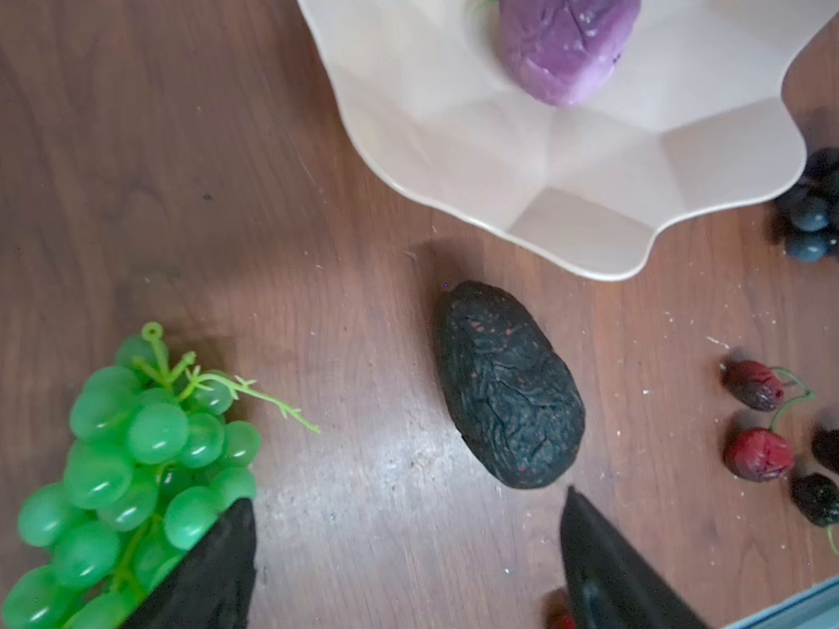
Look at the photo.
To slide the avocado away from the green grapes near [124, 470], which way do I push it, right or left, from the camera's view?
Right

Should a gripper that must stay clear of the avocado avoid moving left from the green grapes near [124, 470], as seen by the camera?
No

